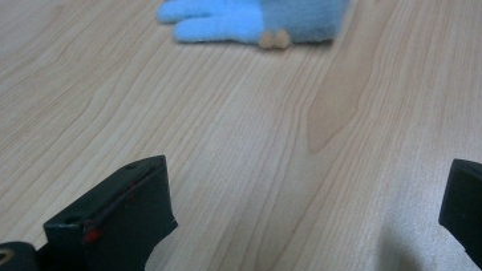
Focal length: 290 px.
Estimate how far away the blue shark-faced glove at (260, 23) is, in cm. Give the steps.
Actual span ~ 10.3 cm
Edges: (175, 23), (340, 23)
Span in the image = 340 - 175 = 165 px
Distance = focal length * actual span / span in the image = 290 * 10.3 / 165 = 18.1 cm
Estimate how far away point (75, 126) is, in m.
0.15
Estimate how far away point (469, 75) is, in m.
0.15
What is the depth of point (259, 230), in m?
0.12
